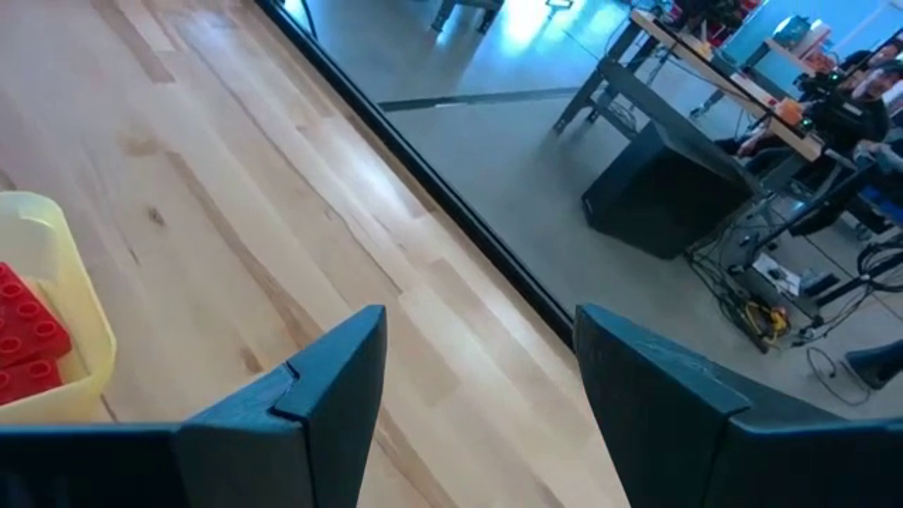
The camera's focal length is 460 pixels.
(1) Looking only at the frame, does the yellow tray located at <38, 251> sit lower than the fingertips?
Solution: No.
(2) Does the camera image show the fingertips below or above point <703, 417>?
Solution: Above.
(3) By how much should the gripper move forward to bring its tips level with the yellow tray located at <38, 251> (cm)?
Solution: 16.4
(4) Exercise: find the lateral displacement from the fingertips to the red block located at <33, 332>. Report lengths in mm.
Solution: 241 left
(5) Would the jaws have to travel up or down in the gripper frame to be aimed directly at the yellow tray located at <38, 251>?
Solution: down
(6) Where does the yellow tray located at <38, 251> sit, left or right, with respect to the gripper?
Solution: left
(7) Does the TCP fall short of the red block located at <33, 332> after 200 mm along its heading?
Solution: No.
